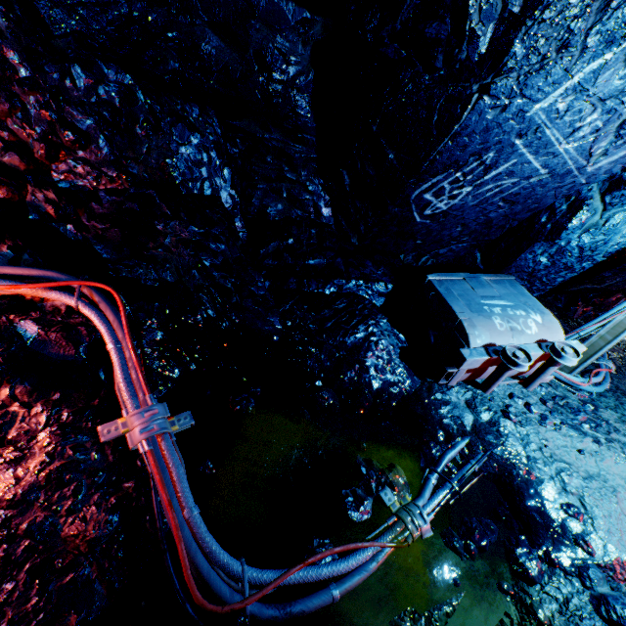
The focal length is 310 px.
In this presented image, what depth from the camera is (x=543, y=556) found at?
224 cm

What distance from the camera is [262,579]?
5.58 ft

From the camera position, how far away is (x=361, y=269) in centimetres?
389

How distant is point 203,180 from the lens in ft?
10.4

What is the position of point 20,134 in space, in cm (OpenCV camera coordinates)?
(-236, -144, 252)

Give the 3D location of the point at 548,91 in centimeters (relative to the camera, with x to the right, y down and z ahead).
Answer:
(171, -161, 228)

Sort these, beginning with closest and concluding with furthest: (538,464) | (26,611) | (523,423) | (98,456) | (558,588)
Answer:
(26,611) < (98,456) < (558,588) < (538,464) < (523,423)

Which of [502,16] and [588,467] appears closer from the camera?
[502,16]

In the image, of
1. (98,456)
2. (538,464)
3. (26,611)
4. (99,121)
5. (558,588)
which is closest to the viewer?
(26,611)

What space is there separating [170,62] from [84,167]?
1154mm

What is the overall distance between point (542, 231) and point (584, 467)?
252cm

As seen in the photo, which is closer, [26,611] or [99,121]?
[26,611]

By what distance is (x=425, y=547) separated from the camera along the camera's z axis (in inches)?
83.8

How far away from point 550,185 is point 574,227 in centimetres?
63

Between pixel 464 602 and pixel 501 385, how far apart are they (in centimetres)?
224

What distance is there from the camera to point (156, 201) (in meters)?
2.88

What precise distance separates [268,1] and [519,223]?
348cm

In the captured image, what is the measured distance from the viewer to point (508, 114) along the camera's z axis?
2.45 metres

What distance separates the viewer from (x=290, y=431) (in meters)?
2.57

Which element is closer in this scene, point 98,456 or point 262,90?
point 98,456

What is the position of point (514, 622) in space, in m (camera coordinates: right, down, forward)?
(1.22, 1.88, 1.90)

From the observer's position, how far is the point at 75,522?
65.2 inches

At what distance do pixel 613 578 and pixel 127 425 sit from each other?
139 inches
